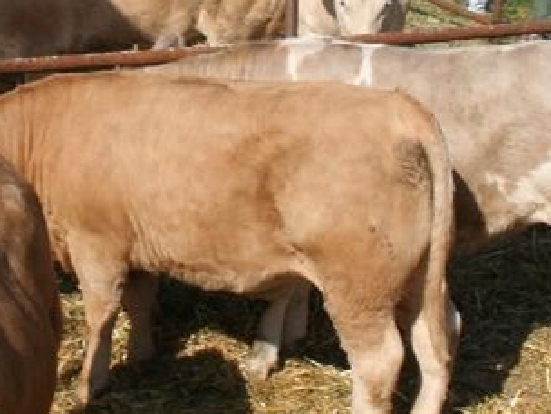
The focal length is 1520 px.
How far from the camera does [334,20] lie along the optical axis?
944 cm

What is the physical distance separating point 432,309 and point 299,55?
1.32 metres

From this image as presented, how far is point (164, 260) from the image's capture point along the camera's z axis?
18.0 ft

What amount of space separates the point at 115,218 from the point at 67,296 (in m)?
1.13

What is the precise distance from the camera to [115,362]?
595 centimetres

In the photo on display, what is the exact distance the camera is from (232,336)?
244 inches

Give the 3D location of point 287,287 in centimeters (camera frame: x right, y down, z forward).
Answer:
(4, 30, 571)

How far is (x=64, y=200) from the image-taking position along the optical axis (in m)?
5.54

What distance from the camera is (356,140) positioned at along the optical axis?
16.6ft

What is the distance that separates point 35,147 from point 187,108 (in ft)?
2.07

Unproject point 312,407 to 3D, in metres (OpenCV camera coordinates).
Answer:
(0.13, 0.75, 5.71)

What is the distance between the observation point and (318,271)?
17.1 feet

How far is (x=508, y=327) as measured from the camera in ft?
21.3

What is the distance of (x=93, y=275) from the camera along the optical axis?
5538mm

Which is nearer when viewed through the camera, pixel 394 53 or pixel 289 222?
pixel 289 222

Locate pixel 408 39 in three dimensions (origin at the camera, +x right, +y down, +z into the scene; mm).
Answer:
(562, -715, 6552)

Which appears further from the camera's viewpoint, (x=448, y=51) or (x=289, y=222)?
(x=448, y=51)

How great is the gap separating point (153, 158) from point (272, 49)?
1006 millimetres

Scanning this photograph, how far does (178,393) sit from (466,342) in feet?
4.24

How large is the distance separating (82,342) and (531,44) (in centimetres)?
210

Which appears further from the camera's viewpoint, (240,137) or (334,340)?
(334,340)
